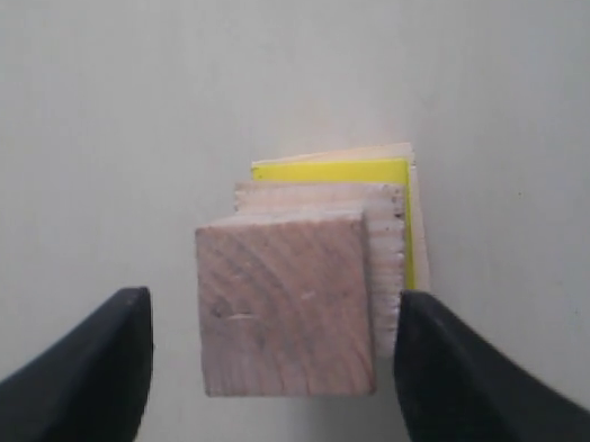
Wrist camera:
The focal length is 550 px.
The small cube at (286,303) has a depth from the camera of 13 cm.
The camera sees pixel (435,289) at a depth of 35 cm.
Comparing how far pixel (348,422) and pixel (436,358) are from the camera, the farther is pixel (348,422).
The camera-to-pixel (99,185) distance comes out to 37 cm.
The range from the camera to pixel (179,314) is 37 cm.
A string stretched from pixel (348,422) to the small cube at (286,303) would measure 26 cm.
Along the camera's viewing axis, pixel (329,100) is 35 cm out.
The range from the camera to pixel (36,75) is 37 cm.
